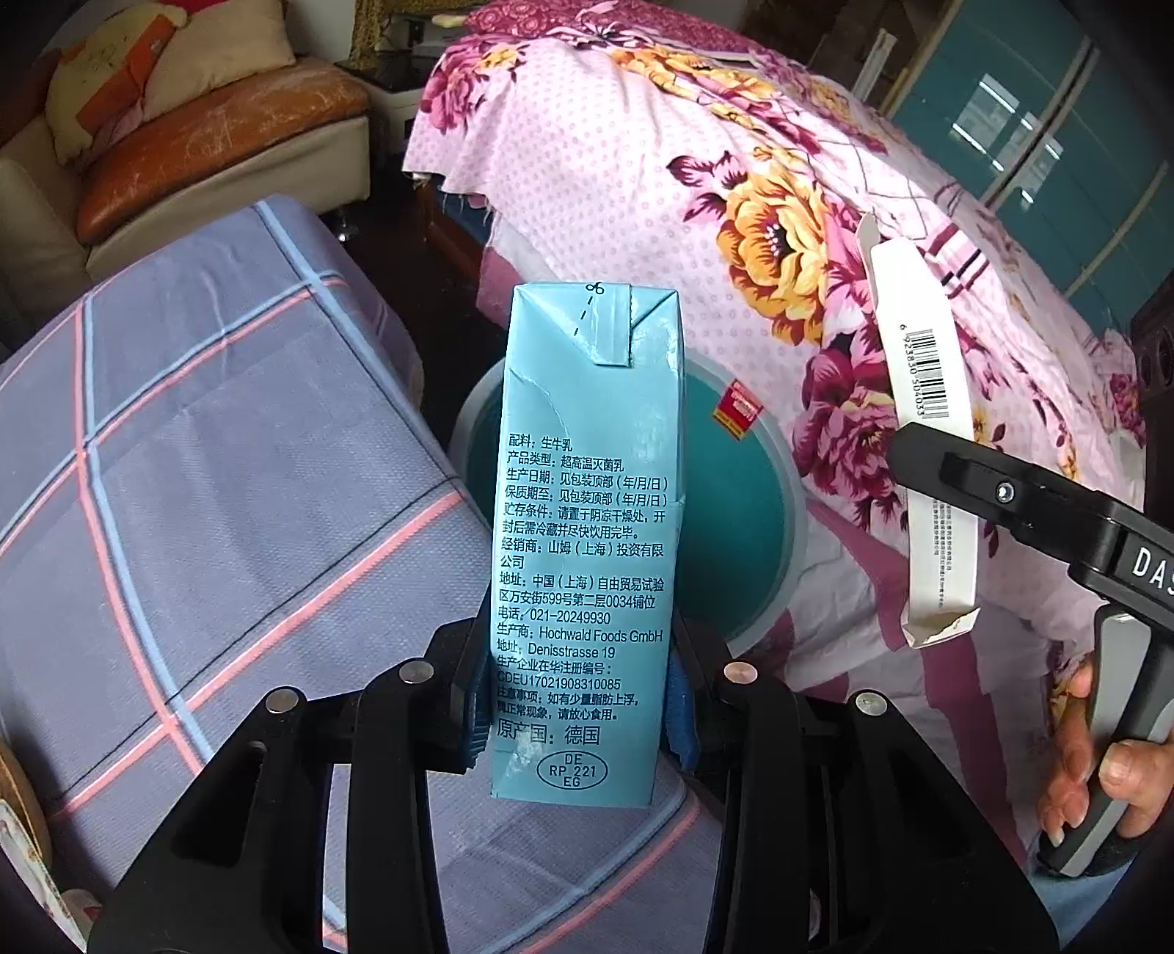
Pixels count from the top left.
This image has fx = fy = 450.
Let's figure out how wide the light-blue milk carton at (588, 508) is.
0.037 metres.
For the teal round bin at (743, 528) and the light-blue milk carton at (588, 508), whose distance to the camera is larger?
The teal round bin.
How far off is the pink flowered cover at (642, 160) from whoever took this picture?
0.278 metres.
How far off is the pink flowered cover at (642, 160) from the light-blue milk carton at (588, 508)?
0.314 metres.
